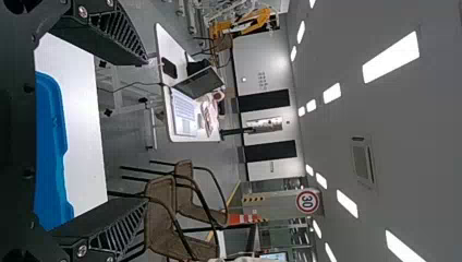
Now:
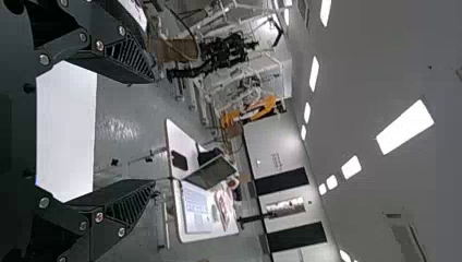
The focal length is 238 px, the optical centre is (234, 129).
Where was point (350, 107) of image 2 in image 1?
[345, 31]
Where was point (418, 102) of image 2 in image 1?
[413, 32]
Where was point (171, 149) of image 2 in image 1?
[161, 55]
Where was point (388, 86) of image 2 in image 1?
[389, 12]
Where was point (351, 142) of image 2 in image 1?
[339, 68]
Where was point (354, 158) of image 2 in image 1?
[337, 85]
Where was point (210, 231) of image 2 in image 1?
[196, 136]
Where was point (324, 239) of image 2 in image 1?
[294, 155]
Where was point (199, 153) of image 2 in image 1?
[188, 63]
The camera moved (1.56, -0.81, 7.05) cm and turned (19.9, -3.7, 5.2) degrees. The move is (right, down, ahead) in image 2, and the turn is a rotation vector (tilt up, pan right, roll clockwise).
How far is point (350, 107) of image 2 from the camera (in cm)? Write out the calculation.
Same point in image 1: (345, 31)
Lens distortion: small
Corrected for the turn = (345, 31) rotated by (-19.9, 3.7, -5.2) degrees = (349, 108)
Shift in x = 349 - 350 = -1 px, too small to triangulate
Depth by eye ≈ 424.1 cm
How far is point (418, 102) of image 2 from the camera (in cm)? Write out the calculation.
Same point in image 1: (413, 32)
Lens distortion: small
Corrected for the turn = (413, 32) rotated by (-19.9, 3.7, -5.2) degrees = (415, 102)
Shift in x = 415 - 418 = -3 px, too small to triangulate
Depth by eye ≈ 230.1 cm
